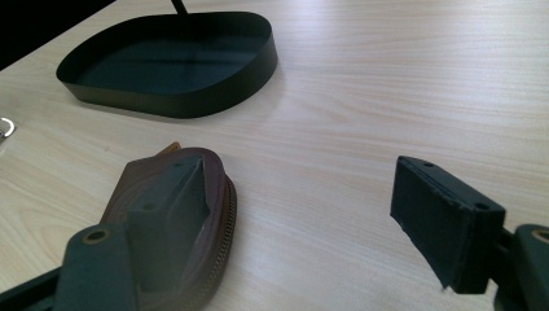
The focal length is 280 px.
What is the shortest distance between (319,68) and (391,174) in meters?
0.14

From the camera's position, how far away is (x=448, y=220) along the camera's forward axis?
7.1 cm

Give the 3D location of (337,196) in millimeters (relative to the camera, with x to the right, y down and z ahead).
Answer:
(41, 26, 181)

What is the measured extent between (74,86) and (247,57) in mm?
199

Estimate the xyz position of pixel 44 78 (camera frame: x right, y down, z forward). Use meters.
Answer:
(-0.345, -0.115, 0.419)

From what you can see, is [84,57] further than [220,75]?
Yes

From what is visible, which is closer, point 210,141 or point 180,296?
point 180,296

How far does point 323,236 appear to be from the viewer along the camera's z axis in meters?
0.17

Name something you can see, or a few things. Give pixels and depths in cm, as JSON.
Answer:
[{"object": "pouch", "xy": [218, 195], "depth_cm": 16.9}]

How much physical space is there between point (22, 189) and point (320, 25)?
1.146 feet

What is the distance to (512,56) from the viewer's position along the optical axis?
22.7 cm

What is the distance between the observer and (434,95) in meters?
0.22

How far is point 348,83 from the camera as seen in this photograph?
25.1cm

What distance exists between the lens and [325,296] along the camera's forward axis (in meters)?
0.15

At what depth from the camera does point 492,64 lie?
226mm

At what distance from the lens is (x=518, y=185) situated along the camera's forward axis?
6.28 inches

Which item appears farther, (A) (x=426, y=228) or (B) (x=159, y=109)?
(B) (x=159, y=109)

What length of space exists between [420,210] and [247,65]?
206mm
